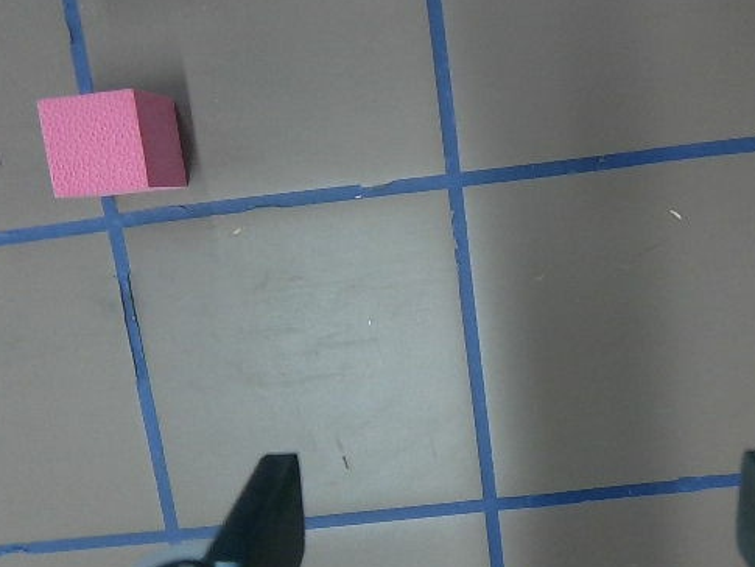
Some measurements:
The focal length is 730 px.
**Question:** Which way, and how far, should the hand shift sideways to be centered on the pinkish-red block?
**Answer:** Left by 9.2 in

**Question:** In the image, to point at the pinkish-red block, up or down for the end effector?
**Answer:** Up

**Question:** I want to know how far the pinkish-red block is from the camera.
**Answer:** Around 17.4 in

